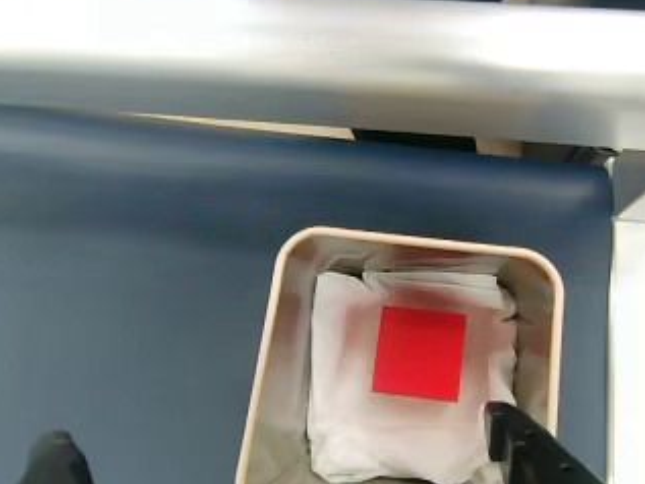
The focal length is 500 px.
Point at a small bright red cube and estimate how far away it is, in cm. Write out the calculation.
Location: (422, 342)
Edge pixels: (376, 347), (463, 358)
Span in the image = √((463 − 376)² + (358 − 347)²) = 88 px
Real span ≈ 2.9 cm
Distance from the camera = focal length × real span ÷ span in the image = 500 × 2.9 ÷ 88 = 16.5 cm
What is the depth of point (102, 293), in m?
0.217
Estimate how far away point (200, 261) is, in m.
0.217
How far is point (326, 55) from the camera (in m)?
0.131
